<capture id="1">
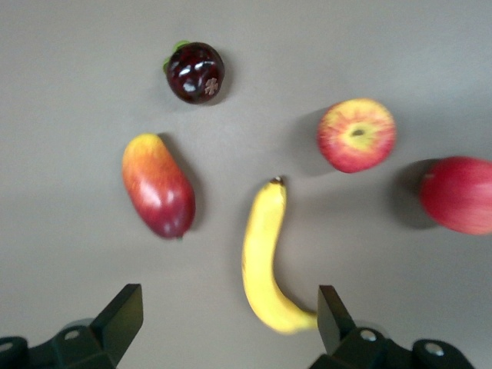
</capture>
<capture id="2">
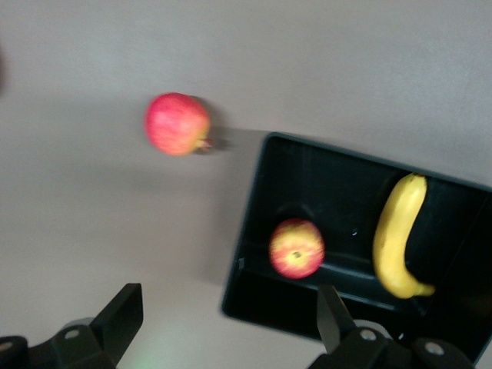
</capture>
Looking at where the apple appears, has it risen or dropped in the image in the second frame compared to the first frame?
Dropped
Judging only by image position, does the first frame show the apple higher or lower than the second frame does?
Higher
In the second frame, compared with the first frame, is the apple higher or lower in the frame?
Lower
